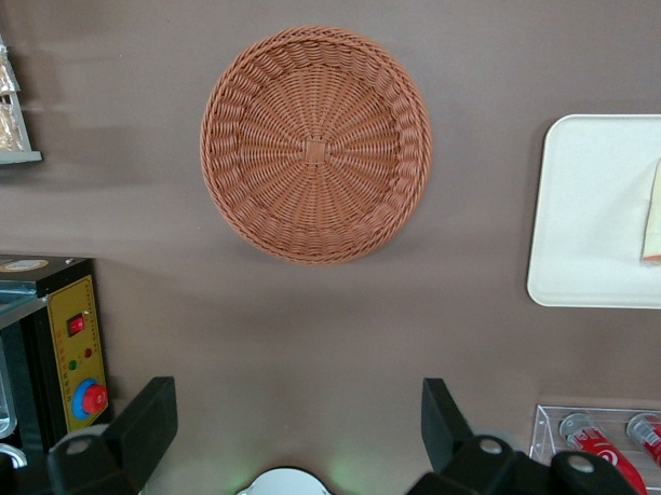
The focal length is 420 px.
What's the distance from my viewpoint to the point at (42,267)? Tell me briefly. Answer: About 0.574 m from the camera.
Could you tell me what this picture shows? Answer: A robot gripper's view looks down on a grey-brown surface with a round wicker basket, a white tray with something pale on it, a black and yellow machine, and red cans in a clear container.
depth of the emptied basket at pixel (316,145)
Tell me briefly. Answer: Close to 0.567 m.
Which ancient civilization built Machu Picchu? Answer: The Inca built Machu Picchu in the 15th century.
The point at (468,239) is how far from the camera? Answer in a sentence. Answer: Its depth is about 0.593 m.
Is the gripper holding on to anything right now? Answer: No, its dark jaws are open and not holding anything.
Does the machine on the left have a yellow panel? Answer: Yes, it does.
